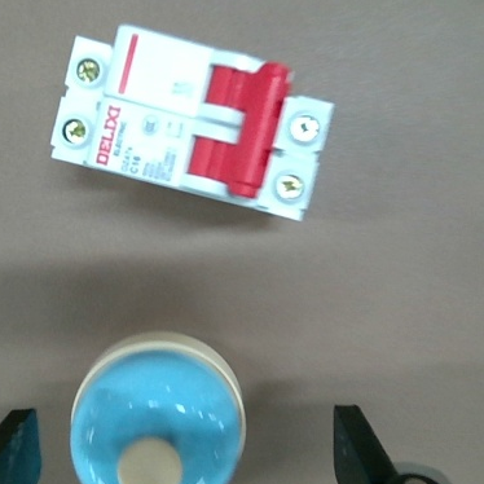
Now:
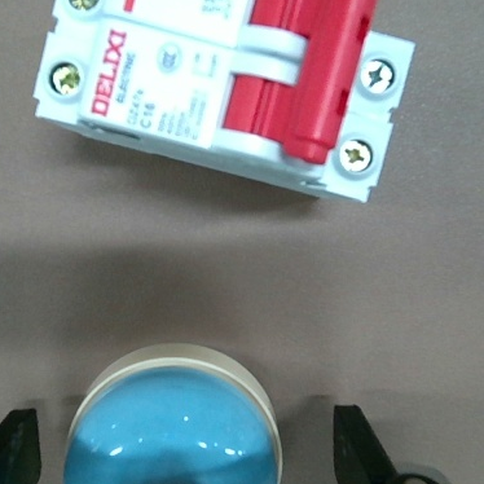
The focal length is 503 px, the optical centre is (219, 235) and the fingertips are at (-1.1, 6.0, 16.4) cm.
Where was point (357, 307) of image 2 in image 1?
[306, 301]
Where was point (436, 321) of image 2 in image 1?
[371, 312]
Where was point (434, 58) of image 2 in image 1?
[362, 103]
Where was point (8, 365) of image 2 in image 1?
[22, 351]
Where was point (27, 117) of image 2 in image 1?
[40, 151]
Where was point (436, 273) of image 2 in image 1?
[369, 274]
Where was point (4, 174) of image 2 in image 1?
[21, 196]
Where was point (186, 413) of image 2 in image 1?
[168, 385]
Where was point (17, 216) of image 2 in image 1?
[31, 230]
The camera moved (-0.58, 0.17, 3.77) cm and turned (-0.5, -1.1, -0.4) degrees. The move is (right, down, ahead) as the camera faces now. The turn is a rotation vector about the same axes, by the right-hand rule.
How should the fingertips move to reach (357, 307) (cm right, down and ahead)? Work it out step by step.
In image 1: (306, 301)
Lens distortion: small
Without the rotation = (306, 301) rotated by (0.5, 1.1, 0.4) degrees = (315, 297)
Parallax in x = 315 - 357 = -42 px
Pixels from centre = 315 - 219 = 96 px
Depth = (focal length * move right - pixels from centre * move ahead) / parallax = (503 * (-0.58) - 96 * 3.77) / (-42) = (-291.74 - 361.92) / (-42) = -653.66 / (-42) = 15.6 cm
Right of the camera = (x - centre x) * depth / focal length = (357 - 219) * 15.6 / 503 = 4.3 cm
Down from the camera = (y - centre y) * depth / focal length = (307 - 235) * 15.6 / 503 = 2.2 cm
Offset = (right, down, depth) - fingertips = (4.3, 2.2, 15.6) - (-1.1, 6.0, 16.4) = (5.4, -3.8, -0.8) cm
If I closed now, would that point be between the fingertips? no
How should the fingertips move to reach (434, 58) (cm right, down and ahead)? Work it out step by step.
In image 1: (362, 103)
Lens distortion: small
Without the rotation = (362, 103) rotated by (0.5, 1.1, 0.4) degrees = (374, 99)
Parallax in x = 374 - 434 = -60 px
Pixels from centre = 374 - 219 = 155 px
Depth = (focal length * move right - pixels from centre * move ahead) / parallax = (503 * (-0.58) - 155 * 3.77) / (-60) = (-291.74 - 584.35) / (-60) = -876.09 / (-60) = 14.6 cm
Right of the camera = (x - centre x) * depth / focal length = (434 - 219) * 14.6 / 503 = 6.2 cm
Down from the camera = (y - centre y) * depth / focal length = (58 - 235) * 14.6 / 503 = -5.1 cm
Offset = (right, down, depth) - fingertips = (6.2, -5.1, 14.6) - (-1.1, 6.0, 16.4) = (7.3, -11.1, -1.8) cm
If I closed now, would that point be between the fingertips? no
